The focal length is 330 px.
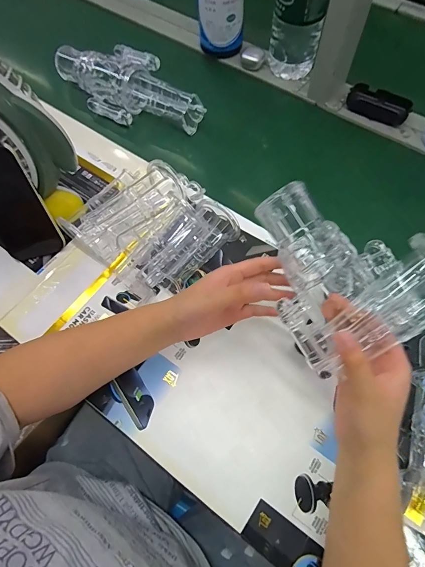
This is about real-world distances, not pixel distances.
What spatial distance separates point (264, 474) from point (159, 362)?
0.181 metres

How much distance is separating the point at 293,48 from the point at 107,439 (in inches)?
31.05

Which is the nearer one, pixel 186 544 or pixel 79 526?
pixel 79 526

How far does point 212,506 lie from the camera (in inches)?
13.61

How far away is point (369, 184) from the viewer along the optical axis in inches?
23.71

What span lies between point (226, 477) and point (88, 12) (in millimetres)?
1117

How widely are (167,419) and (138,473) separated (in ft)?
0.586

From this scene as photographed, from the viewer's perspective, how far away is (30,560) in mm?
231

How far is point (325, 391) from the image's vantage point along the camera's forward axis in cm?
38.5

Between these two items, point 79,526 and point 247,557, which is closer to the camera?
point 79,526

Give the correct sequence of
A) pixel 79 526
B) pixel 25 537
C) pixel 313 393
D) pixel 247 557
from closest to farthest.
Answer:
pixel 25 537 < pixel 79 526 < pixel 313 393 < pixel 247 557

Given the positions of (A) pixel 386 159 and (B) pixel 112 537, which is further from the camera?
(A) pixel 386 159

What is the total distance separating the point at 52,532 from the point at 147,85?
66.1 centimetres

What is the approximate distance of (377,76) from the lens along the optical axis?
87.9 cm

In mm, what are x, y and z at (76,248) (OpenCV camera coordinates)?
(-204, -51, 499)

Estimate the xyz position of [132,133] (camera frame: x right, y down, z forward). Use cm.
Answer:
(-14.6, -27.2, 62.0)

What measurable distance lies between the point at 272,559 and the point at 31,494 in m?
0.245

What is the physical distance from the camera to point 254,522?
32.9cm

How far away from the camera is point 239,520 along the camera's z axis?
33.3cm

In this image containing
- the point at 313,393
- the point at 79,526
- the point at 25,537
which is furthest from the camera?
the point at 313,393

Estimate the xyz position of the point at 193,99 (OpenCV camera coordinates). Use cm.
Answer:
(-3.1, -31.0, 57.7)

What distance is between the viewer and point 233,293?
313 millimetres

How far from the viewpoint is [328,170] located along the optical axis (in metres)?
0.594
